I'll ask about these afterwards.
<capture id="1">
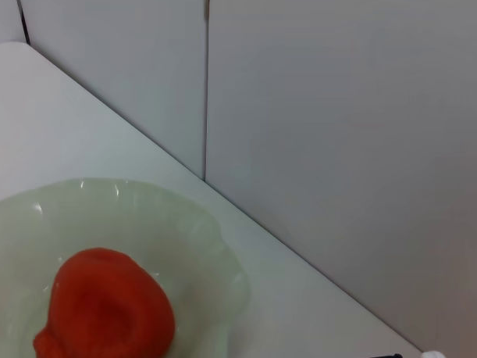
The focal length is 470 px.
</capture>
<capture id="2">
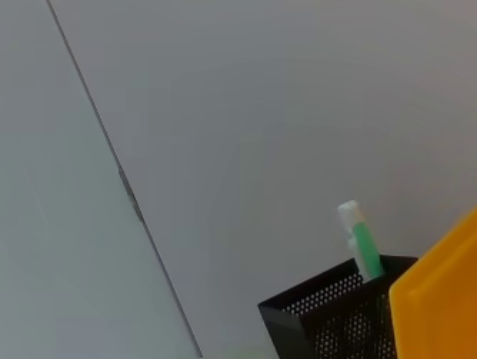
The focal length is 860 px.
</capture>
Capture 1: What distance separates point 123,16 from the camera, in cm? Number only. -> 45.9
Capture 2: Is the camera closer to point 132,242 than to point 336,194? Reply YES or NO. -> NO
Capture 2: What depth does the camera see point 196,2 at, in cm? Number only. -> 63.6
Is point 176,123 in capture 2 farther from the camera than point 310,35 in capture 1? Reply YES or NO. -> YES
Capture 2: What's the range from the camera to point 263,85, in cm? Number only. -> 62.3
